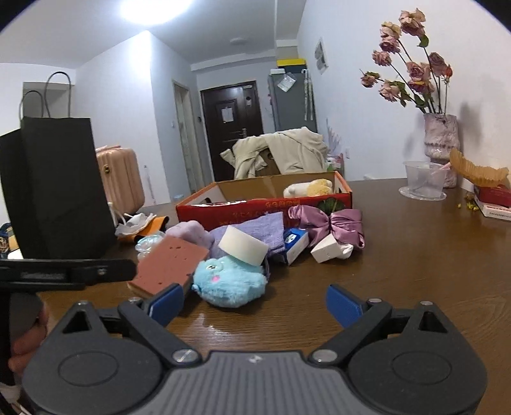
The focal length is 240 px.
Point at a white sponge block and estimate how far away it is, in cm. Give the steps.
Position in the image: (244, 245)
Endpoints: (222, 236), (265, 258)
Size in pixels = sqrt((265 - 222)**2 + (258 - 236)**2) = 48 px
True size ~ 5.9 cm
Distance from the camera = focal length * true size / size in pixels = 240 * 5.9 / 48 = 29.5 cm
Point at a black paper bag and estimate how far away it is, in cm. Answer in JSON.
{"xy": [54, 188], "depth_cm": 31.4}
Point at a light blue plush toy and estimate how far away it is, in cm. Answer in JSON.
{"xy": [230, 281], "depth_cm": 25.6}
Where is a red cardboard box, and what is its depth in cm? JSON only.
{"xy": [255, 204], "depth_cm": 41.1}
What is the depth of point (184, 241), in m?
0.321
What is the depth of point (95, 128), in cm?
252.3
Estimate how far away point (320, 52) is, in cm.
183.4
